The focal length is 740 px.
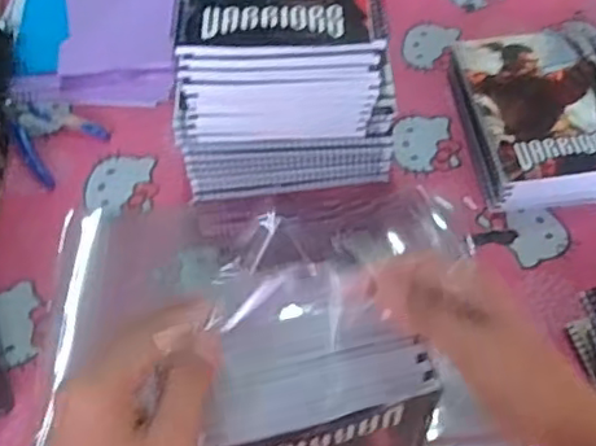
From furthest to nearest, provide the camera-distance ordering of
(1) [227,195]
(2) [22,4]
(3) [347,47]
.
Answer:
(2) [22,4] > (1) [227,195] > (3) [347,47]

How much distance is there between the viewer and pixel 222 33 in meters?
0.554

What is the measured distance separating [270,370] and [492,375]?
0.396ft

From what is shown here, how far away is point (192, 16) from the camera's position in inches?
22.18

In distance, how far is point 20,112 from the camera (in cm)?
80.1

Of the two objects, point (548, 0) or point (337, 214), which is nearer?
point (337, 214)

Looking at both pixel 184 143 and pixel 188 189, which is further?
pixel 188 189

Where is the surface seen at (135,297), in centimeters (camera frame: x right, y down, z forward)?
(-15.0, 6.8, 70.3)

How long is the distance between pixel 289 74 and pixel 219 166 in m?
0.169

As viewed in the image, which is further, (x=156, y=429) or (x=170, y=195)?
(x=170, y=195)

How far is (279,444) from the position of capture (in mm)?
433

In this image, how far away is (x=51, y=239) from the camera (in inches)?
29.08

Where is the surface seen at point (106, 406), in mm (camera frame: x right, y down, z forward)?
(-87, 83, 353)

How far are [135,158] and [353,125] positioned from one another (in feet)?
0.863

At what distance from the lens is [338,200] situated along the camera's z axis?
75.7 centimetres

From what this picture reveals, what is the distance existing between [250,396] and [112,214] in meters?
0.382

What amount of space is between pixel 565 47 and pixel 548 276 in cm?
26.8

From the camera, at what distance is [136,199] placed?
0.763 meters

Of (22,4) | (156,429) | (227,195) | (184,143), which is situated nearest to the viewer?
(156,429)

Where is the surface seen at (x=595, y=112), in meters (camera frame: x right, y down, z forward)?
(0.306, -0.114, 0.736)

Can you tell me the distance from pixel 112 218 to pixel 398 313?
0.417m

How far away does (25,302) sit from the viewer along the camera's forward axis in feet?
2.289

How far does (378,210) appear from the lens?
739mm
